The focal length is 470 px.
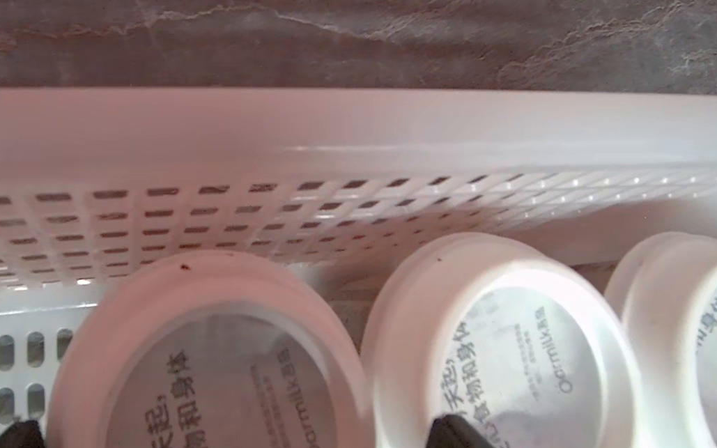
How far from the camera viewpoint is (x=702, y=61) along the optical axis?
12.30 inches

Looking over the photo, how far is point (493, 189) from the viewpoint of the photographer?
0.406 ft

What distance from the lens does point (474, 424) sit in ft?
0.445

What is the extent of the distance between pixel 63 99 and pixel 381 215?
8.5cm

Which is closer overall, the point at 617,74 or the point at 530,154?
the point at 530,154

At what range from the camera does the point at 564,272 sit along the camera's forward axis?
135mm

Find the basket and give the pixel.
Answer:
[225, 138]

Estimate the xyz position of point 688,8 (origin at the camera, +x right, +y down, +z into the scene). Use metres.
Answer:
(0.179, -0.117, 0.311)

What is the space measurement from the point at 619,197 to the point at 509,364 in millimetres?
63

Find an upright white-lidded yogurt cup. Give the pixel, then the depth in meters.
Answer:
[215,425], 0.097 meters

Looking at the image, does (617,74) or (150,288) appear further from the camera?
(617,74)

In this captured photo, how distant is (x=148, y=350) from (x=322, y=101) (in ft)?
0.186

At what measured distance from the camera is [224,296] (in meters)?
0.093

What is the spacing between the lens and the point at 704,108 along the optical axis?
0.133 m

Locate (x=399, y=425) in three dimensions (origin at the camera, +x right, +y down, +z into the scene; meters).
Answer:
(0.008, 0.043, 0.119)

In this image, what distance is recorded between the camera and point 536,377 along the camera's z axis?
0.140 m

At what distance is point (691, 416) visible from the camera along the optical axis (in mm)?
150

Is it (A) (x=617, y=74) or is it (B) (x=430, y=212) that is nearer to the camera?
(B) (x=430, y=212)

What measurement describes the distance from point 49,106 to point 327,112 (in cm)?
4.8
